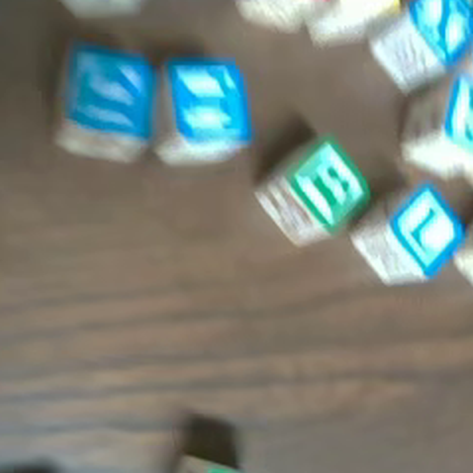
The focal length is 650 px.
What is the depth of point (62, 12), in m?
0.27
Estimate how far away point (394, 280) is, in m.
0.31
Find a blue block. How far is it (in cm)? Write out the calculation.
Pixel: (111, 76)
Edges: (68, 84), (152, 98)
Apparent size = √((152 − 68)² + (98 − 84)²) = 85 px
Physical size ≈ 3.3 cm
Distance = focal length × physical size ÷ apparent size = 650 × 3.3 ÷ 85 = 25.2 cm
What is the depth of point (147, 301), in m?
0.28
